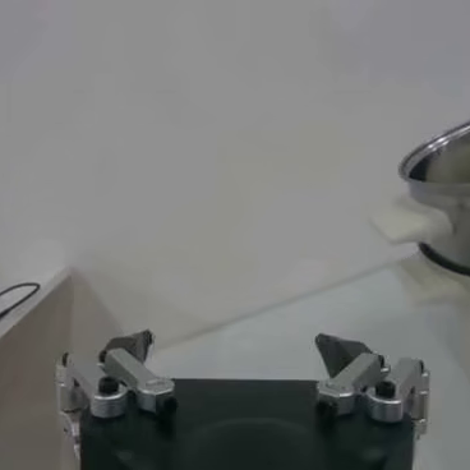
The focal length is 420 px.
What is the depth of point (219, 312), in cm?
73.1
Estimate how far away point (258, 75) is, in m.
0.630
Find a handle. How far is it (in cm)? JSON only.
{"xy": [411, 222], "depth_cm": 33.0}
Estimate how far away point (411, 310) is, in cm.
55.8
